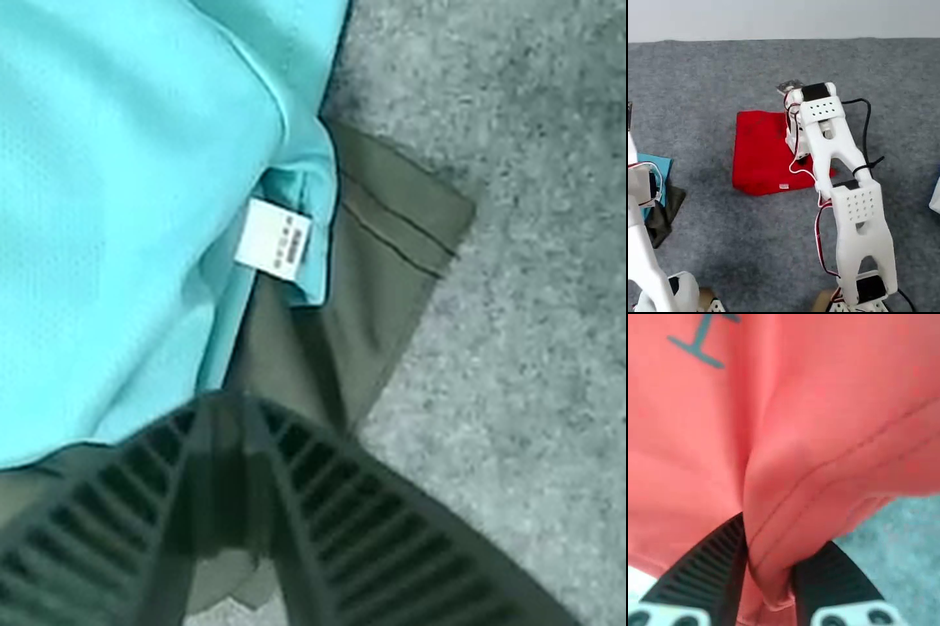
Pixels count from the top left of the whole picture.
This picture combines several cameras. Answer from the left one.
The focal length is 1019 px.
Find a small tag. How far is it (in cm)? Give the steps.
Position in the image: (276, 240)
Edge pixels: (263, 272), (281, 209)
Apparent span = √((281 - 263)² + (272 - 209)²) = 66 px
Real span ≈ 1.3 cm
Depth = focal length · real span / apparent span = 1019 · 1.3 / 66 = 20.1 cm
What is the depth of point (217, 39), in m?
0.194
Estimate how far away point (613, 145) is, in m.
0.215
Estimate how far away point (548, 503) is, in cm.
21.8
